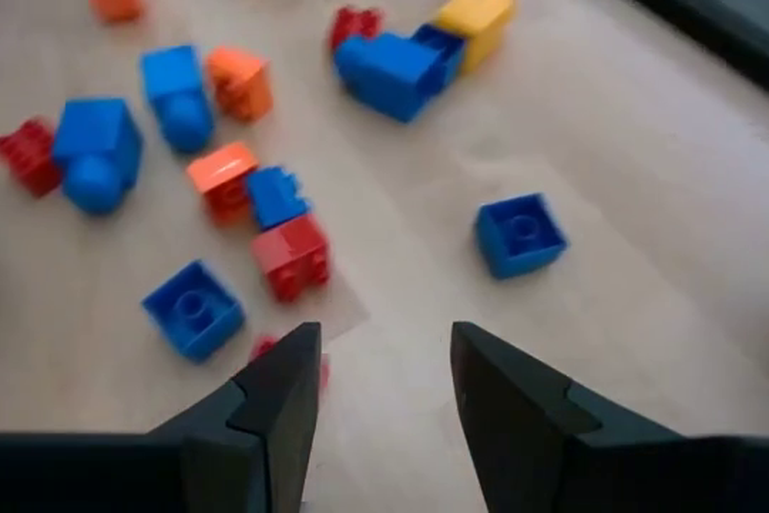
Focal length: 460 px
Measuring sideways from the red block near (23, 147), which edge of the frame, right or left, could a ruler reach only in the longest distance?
right
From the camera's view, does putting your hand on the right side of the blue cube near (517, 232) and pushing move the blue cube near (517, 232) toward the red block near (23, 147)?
yes
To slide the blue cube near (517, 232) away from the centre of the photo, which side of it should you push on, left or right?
left
